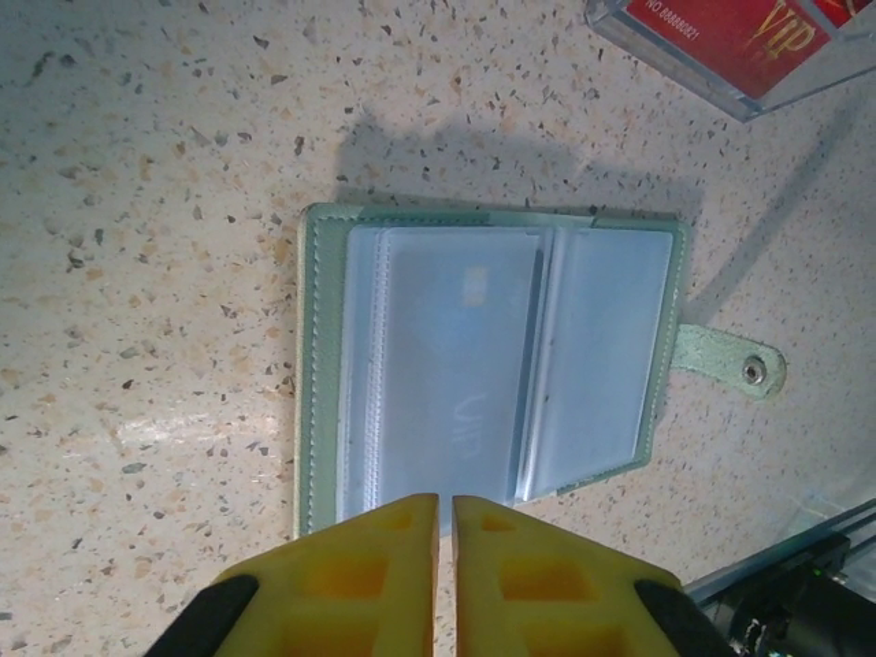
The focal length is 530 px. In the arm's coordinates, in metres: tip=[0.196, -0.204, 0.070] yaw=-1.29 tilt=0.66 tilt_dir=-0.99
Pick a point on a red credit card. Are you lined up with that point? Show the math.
Red credit card: at (753, 41)
Spot straight below the gripper: (322, 415)
Gap right in the image ≈ 0.153 m
Gap up in the image ≈ 0.100 m
Image right, in the arm's axes = (cos(yaw), sin(yaw)) = (cos(-1.29), sin(-1.29)) = (0.277, -0.961)
Image up, in the arm's axes = (-sin(yaw), cos(yaw)) = (0.961, 0.277)
Move = gap right × image right + gap up × image up = 0.153 × (0.277, -0.961) + 0.100 × (0.961, 0.277) = (0.138, -0.119) m
Target = tip + move = (0.196, -0.204) + (0.138, -0.119) = (0.334, -0.323) m
Distance to move = √(0.138² + (-0.119)²) = 0.182 m
Lined up (within 0.02 m)? 0.182 ≥ 0.02, so no
